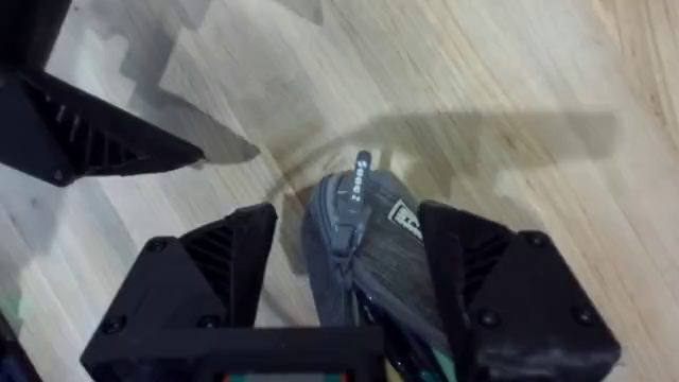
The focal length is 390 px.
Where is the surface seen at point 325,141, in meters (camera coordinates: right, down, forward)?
(-0.014, -0.031, 0.277)

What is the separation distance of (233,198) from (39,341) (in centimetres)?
22.4

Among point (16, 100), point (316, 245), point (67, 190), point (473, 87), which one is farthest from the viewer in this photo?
point (67, 190)

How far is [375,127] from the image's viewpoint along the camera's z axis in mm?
270

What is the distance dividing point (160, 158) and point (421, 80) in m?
0.169

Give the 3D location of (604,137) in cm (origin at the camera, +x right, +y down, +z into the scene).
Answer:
(16.5, -3.1, 24.6)

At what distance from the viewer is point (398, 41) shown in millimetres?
262

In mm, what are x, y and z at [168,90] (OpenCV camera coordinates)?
(-133, -72, 294)

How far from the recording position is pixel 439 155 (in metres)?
0.265

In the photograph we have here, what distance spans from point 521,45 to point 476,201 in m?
0.105

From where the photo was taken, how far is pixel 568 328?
10.6cm

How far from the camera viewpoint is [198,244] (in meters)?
0.151

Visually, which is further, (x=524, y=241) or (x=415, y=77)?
(x=415, y=77)

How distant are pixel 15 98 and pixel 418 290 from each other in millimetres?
206

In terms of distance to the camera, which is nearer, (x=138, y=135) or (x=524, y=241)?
(x=524, y=241)

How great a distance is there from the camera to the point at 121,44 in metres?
0.297

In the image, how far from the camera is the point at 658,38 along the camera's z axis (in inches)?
9.29

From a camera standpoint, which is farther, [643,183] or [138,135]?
[643,183]

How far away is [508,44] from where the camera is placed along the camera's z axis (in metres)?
0.250

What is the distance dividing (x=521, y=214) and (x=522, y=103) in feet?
0.241

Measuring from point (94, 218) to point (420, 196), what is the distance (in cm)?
26.1

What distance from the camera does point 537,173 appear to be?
0.255 metres

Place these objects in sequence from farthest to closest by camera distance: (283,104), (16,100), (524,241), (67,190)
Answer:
1. (67,190)
2. (283,104)
3. (16,100)
4. (524,241)
